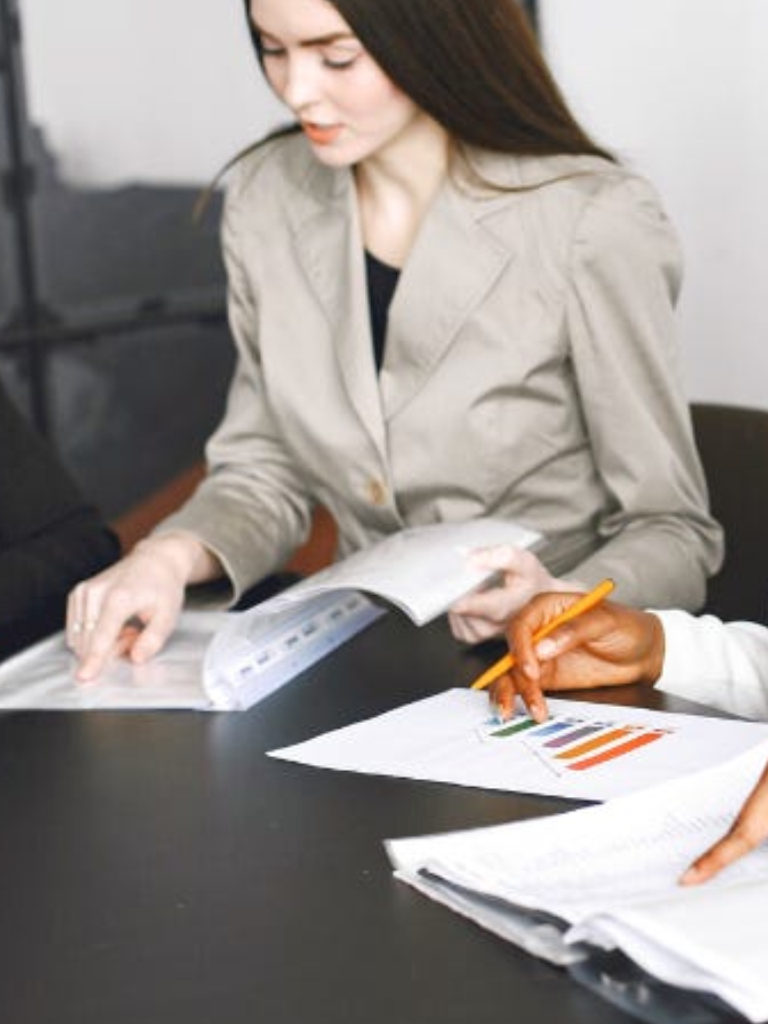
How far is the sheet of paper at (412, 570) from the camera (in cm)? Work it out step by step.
Endpoints: (250, 611), (538, 535)
Physical span ≈ 26.6 cm
Span in the image = √((538 − 250)² + (611 − 535)²) = 298 px
Focal length ≈ 2160 px
Distance = focal length × physical span ÷ span in the image = 2160 × 26.6 ÷ 298 = 192.8 cm
